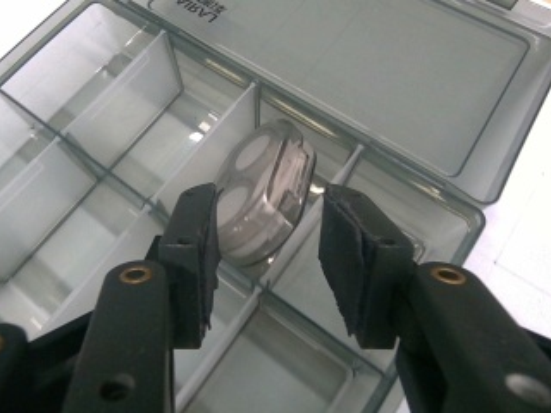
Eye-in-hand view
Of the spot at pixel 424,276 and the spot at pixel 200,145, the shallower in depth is the spot at pixel 424,276.
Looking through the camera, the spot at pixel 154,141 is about 182mm away.
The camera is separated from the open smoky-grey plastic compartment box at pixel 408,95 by 197mm.
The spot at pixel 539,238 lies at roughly 174mm from the camera.
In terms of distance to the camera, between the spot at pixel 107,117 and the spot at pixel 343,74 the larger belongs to the spot at pixel 343,74.
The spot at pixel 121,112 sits 161mm from the camera.
